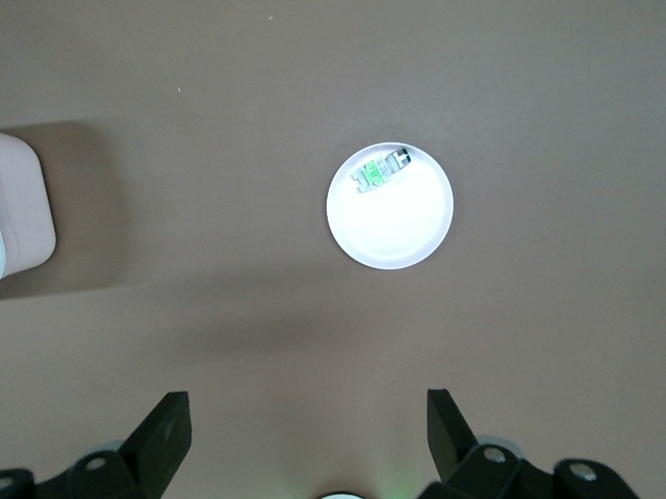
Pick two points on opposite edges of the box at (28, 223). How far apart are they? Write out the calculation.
Physical span: about 18.2 cm
Edges: (28, 145), (28, 268)
Apparent span = 268 - 145 = 123 px
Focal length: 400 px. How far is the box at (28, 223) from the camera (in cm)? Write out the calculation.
Depth = focal length * physical span / apparent span = 400 * 18.2 / 123 = 59.2 cm
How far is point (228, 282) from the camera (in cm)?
62.5
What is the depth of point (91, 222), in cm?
61.7
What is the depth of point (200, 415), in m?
0.66
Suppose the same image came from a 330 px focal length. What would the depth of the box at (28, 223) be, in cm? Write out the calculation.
Depth = focal length * physical span / apparent span = 330 * 18.2 / 123 = 48.8 cm
